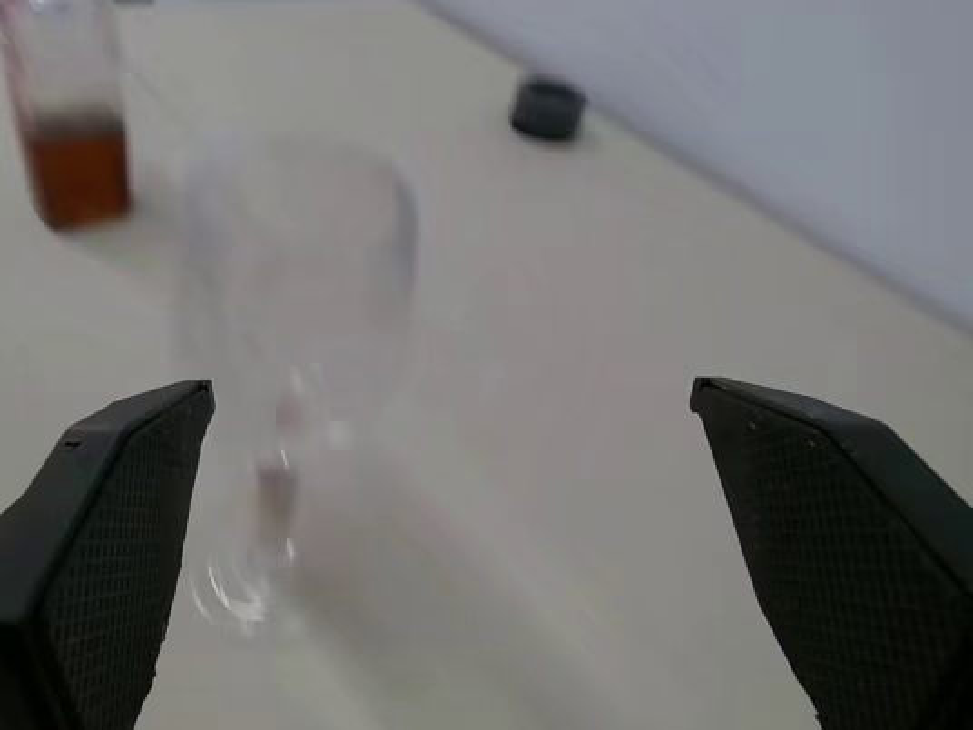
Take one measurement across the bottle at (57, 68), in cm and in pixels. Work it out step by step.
Actual size ≈ 6.1 cm
Edges: (8, 76), (119, 59)
Size in the image = √((119 - 8)² + (76 - 59)²) = 112 px
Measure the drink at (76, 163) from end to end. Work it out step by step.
Actual size ≈ 6.6 cm
Edges: (72, 119), (82, 226)
Size in the image = √((82 - 72)² + (226 - 119)²) = 107 px
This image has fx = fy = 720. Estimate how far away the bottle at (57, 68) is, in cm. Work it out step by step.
Depth = focal length × actual size / size in the image = 720 × 6.1 / 112 = 39.2 cm
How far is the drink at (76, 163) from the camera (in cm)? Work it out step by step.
Depth = focal length × actual size / size in the image = 720 × 6.6 / 107 = 44.4 cm
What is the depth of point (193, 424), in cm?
9.7
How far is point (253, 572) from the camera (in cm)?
29.0
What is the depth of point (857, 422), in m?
0.077
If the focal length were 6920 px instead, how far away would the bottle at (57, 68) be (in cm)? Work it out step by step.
Depth = focal length × actual size / size in the image = 6920 × 6.1 / 112 = 376.9 cm
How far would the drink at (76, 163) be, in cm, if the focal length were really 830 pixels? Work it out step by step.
Depth = focal length × actual size / size in the image = 830 × 6.6 / 107 = 51.2 cm
